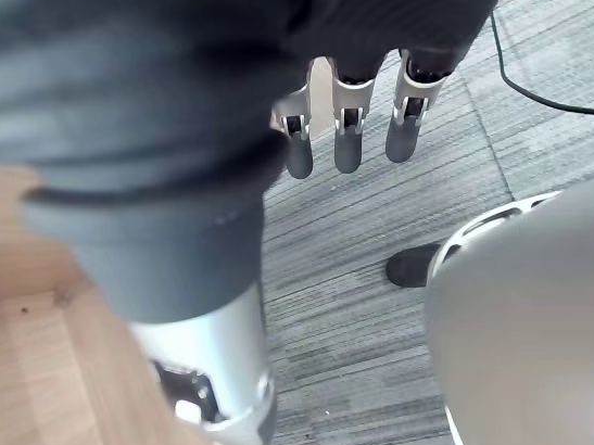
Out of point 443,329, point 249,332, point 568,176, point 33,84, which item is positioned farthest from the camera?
point 568,176

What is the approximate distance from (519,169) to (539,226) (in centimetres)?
49.7

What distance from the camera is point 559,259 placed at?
0.337 ft

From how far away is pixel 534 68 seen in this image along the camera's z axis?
20.39 inches

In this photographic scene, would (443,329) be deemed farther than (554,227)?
Yes

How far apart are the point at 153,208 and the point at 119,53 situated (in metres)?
0.030

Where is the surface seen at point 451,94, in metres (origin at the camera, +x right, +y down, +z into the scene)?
(0.257, -0.212, 0.557)

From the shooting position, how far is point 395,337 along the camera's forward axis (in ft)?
1.907

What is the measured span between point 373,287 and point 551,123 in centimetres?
38.1

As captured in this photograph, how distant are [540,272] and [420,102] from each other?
0.093 metres

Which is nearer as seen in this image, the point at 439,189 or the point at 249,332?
the point at 249,332

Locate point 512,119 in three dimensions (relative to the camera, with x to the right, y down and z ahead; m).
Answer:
(0.342, -0.162, 0.528)

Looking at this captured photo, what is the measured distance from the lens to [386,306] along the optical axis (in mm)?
589

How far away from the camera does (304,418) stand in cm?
63.9

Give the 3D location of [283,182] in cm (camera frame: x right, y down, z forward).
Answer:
(-2.6, -7.8, 66.2)

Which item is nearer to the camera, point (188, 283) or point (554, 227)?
point (188, 283)

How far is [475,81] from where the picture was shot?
0.546m

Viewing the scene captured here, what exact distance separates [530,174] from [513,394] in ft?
1.725

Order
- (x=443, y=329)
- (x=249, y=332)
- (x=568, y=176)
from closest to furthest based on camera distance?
(x=249, y=332) → (x=443, y=329) → (x=568, y=176)

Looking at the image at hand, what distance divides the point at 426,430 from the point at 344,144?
58.5 cm

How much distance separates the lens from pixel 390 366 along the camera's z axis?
583 mm

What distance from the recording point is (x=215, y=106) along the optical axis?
4.8cm

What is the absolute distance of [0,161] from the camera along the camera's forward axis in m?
0.067
